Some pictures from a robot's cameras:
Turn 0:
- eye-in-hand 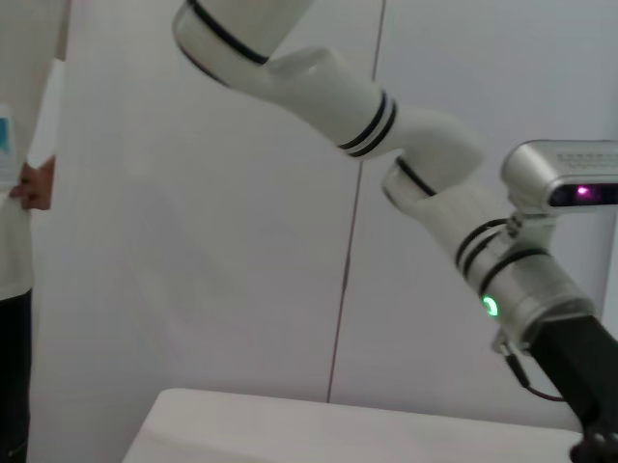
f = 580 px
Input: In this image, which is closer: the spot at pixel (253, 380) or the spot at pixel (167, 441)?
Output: spot at pixel (167, 441)
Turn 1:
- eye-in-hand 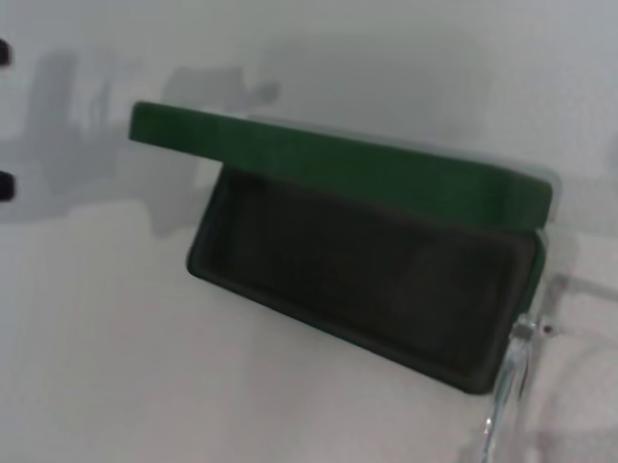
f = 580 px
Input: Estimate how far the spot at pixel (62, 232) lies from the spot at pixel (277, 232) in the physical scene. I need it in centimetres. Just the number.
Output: 16.2
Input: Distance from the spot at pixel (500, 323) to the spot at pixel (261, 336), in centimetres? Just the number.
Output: 11.0
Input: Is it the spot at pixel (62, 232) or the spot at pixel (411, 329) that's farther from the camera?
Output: spot at pixel (62, 232)
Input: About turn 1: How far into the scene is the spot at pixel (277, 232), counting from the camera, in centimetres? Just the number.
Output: 27.6
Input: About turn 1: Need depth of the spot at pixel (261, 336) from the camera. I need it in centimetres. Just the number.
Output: 27.2
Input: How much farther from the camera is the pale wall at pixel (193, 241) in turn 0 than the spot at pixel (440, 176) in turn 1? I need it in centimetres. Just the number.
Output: 56.8
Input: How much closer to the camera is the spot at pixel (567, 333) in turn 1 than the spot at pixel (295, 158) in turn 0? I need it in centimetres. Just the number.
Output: 55.0
